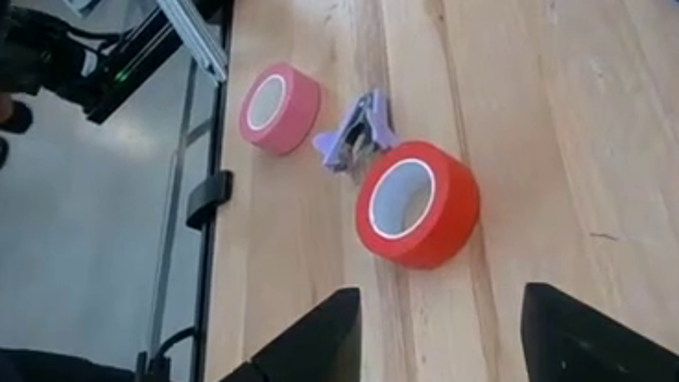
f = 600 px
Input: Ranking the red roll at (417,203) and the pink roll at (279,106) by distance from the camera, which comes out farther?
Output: pink roll
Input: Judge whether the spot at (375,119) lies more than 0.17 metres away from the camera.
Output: yep
